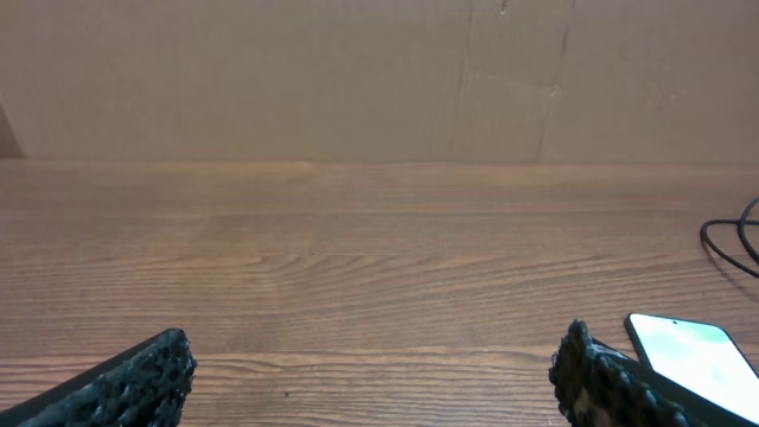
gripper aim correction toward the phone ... Right: 243 mm; down: 157 mm
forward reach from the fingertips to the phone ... 154 mm
